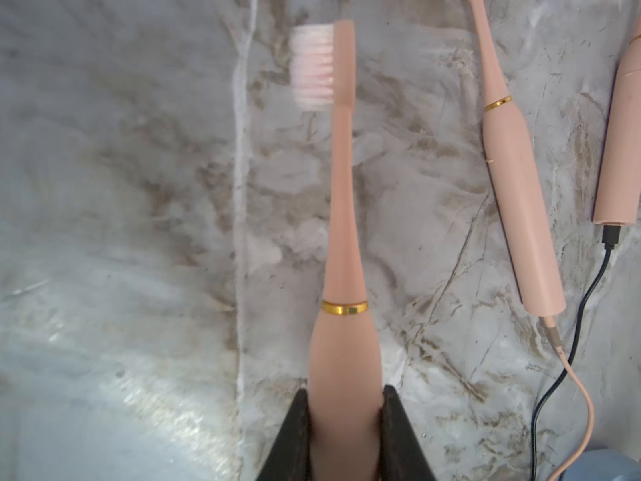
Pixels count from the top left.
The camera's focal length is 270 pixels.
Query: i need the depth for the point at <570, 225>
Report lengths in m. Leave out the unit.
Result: 0.203
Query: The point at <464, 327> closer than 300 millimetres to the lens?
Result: yes
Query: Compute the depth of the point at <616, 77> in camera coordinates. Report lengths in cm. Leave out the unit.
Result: 20.9
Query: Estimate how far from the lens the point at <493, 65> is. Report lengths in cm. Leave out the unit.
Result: 15.3
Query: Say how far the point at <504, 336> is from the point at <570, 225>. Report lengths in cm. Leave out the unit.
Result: 10.3
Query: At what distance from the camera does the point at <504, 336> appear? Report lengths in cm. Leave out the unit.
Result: 18.6
